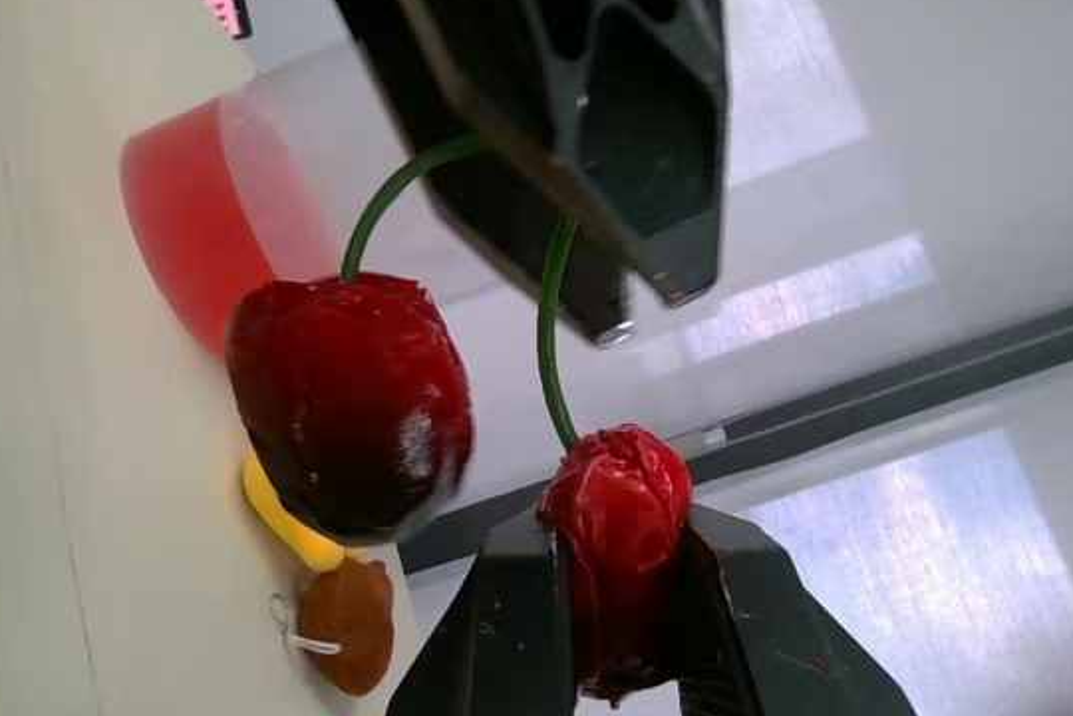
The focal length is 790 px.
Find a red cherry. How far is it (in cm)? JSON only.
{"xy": [346, 368], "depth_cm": 8.2}
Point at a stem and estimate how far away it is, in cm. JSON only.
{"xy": [465, 146], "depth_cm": 8.9}
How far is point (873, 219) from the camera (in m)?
0.80
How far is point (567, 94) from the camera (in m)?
0.07
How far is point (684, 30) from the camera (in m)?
0.07
